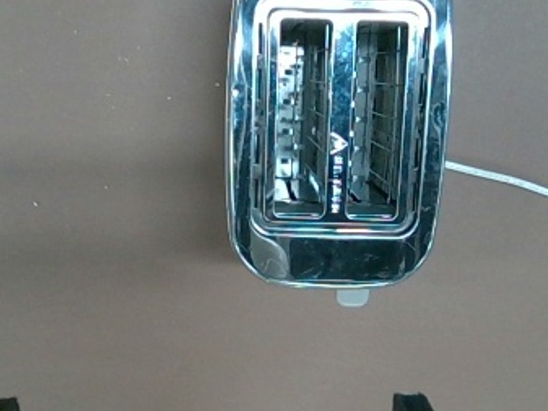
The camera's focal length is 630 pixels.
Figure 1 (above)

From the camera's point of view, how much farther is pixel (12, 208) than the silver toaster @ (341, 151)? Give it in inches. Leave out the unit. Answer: 7.2
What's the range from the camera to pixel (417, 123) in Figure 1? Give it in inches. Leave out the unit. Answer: 17.7
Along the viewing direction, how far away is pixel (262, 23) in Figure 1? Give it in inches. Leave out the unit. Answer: 16.7
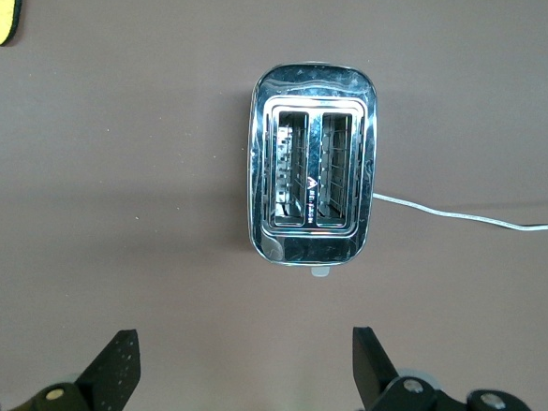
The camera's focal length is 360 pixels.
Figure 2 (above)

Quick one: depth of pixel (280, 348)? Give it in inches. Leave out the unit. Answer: 26.8
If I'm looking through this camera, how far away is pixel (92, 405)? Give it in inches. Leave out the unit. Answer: 4.5
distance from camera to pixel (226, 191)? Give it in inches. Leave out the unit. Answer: 24.6
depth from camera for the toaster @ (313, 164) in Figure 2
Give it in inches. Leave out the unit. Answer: 17.4
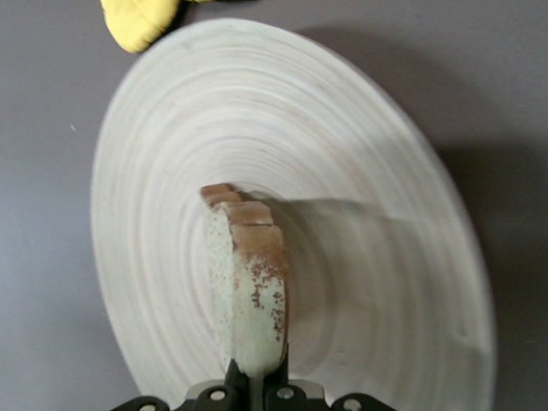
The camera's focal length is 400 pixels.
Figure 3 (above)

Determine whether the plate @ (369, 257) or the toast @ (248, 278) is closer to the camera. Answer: toast
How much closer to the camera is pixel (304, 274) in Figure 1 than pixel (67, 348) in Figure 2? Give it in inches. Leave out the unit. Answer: 8.1
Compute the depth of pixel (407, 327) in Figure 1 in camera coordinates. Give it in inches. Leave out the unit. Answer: 26.4
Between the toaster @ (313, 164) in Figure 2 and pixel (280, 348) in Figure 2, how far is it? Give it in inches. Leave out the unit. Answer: 15.8
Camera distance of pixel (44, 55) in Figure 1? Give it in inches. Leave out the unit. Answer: 23.5
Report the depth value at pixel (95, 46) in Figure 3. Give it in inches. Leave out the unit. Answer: 14.5
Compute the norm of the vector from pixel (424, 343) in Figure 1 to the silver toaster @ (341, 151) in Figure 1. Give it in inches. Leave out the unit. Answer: 12.4
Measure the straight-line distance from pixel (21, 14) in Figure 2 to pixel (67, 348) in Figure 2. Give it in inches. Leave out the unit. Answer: 22.8
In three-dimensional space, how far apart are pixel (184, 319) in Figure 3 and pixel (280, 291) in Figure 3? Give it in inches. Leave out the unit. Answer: 8.1
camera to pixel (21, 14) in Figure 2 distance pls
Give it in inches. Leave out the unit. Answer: 22.2
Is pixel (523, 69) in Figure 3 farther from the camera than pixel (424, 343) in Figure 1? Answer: nope
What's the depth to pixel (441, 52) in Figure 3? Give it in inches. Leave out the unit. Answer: 6.9
